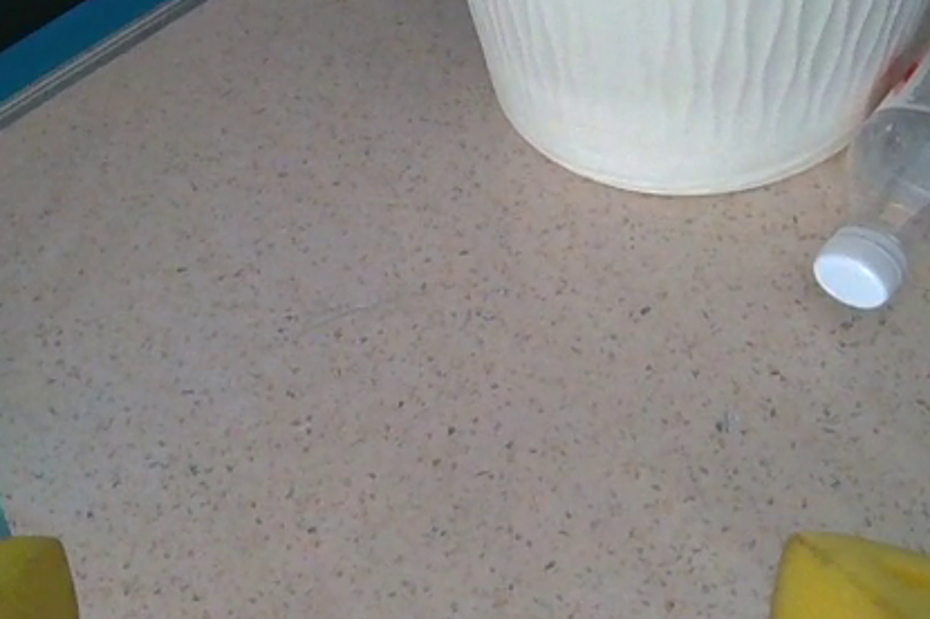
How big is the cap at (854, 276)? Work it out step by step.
Physical size ≈ 3.2 cm
Edges: (842, 302), (877, 232)
Apparent size = √((877 - 842)² + (302 - 232)²) = 78 px
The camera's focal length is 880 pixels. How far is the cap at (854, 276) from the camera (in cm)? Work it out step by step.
Distance = focal length × physical size / apparent size = 880 × 3.2 / 78 = 36.1 cm
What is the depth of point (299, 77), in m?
0.553
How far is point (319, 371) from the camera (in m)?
0.425
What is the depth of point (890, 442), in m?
0.347
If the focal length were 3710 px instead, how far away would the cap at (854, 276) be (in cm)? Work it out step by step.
Distance = focal length × physical size / apparent size = 3710 × 3.2 / 78 = 152.2 cm
